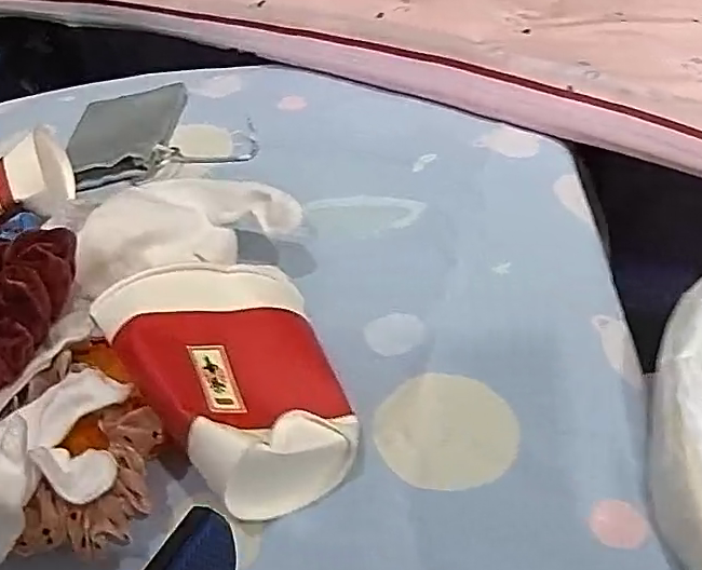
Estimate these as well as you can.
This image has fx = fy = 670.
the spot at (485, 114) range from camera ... 15.5 inches
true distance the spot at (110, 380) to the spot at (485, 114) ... 10.8 inches
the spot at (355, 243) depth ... 12.5 inches
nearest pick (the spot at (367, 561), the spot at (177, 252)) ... the spot at (367, 561)
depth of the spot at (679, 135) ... 13.1 inches
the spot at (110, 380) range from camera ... 8.8 inches
